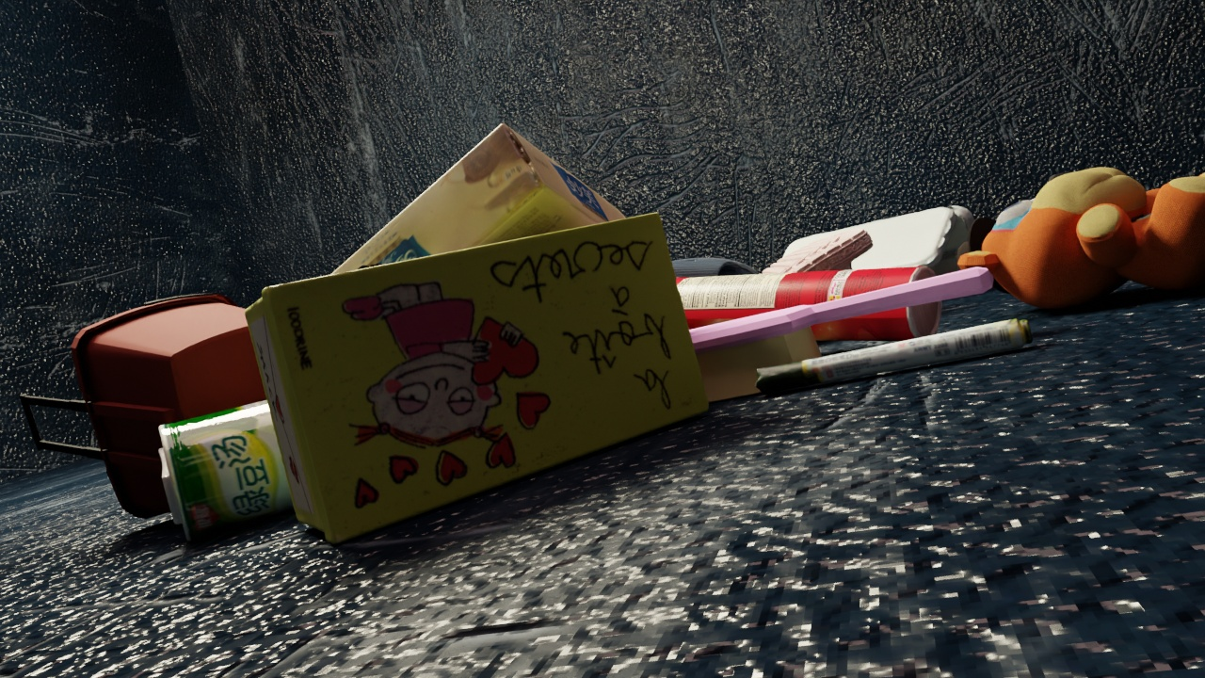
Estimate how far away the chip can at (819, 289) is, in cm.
64.1
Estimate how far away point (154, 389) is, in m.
0.548
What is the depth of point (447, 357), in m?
0.418
